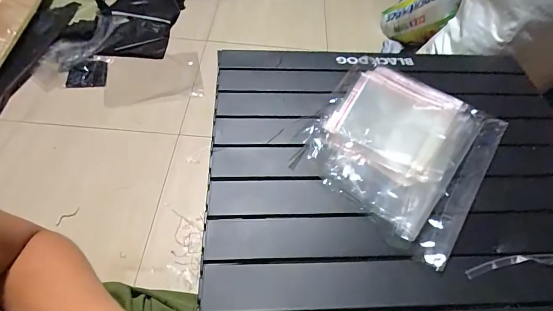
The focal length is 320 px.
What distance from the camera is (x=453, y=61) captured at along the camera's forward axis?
2.115 ft

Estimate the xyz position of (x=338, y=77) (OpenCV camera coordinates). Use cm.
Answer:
(11.2, -14.1, 58.3)

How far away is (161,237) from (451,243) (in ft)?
2.257

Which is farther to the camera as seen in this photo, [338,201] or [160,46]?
[160,46]

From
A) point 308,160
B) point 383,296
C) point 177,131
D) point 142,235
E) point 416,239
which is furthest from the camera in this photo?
point 177,131

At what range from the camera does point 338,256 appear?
0.398 meters

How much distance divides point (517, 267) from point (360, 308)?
211 millimetres

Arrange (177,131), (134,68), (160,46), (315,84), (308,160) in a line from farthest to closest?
(160,46)
(134,68)
(177,131)
(315,84)
(308,160)

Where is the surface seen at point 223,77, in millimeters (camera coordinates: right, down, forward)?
(-95, -138, 577)

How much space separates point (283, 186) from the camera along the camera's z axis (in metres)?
0.455

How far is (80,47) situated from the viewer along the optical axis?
3.839 ft

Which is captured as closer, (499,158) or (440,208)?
(440,208)

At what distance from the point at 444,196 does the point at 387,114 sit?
0.509ft

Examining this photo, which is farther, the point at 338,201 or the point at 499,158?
the point at 499,158

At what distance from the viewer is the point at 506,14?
26.83 inches

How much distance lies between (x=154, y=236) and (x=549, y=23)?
100.3cm

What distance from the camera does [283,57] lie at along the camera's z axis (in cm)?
60.8

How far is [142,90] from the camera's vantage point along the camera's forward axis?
113.8cm

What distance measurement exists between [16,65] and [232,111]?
44.11 inches

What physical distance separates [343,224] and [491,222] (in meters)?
0.202

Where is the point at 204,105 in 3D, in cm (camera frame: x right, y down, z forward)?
(-25.3, -17.5, 113.5)

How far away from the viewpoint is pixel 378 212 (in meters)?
0.427

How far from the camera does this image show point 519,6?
2.158ft
